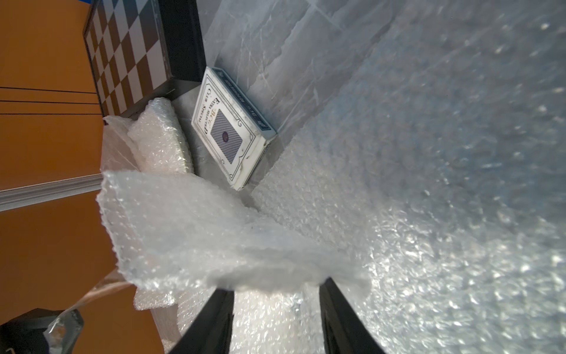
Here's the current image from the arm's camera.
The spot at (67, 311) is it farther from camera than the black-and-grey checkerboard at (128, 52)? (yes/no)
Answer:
No
